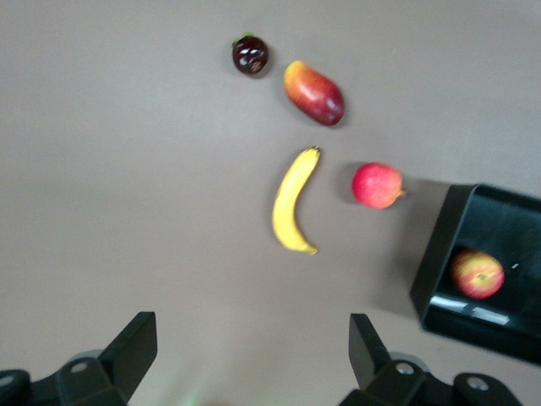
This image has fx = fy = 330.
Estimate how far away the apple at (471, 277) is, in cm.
50.6
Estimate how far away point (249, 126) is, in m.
0.591
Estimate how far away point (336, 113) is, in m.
0.525
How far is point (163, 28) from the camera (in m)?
0.582
